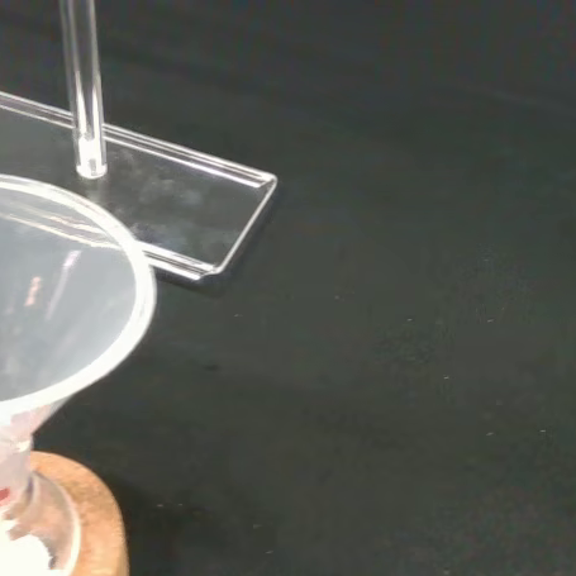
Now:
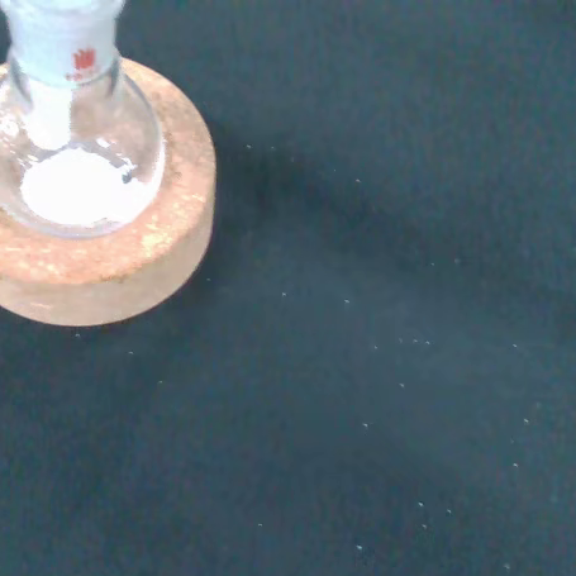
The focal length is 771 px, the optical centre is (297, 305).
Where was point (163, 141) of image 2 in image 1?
[79, 523]
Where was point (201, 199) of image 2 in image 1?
[111, 572]
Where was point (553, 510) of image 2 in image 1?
out of view
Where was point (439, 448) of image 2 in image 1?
out of view
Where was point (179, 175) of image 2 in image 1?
[92, 551]
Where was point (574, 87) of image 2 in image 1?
[429, 424]
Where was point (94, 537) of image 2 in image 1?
out of view
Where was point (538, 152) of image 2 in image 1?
[403, 484]
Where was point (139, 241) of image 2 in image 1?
out of view
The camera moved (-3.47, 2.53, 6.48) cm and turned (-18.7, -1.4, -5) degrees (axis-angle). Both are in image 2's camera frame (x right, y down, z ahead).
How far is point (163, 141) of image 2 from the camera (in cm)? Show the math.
Match in image 1: (79, 523)
Lens distortion: small
With the camera's turn undone = (79, 523) rotated by (18.7, 1.4, 5) degrees = (99, 247)
Shift in y = 247 - 141 = 106 px
Pixels from centre = 247 - 305 = -58 px
Depth = (focal length * move down - pixels from centre * move ahead) / shift = (771 * 2.53 - (-58) * 6.48) / 106 = (1950.63 - (-375.84)) / 106 = 2326.47 / 106 = 21.9 cm
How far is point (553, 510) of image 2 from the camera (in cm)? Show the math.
Match in image 1: out of view, so can't triangulate
Estimated depth ~ 22.7 cm
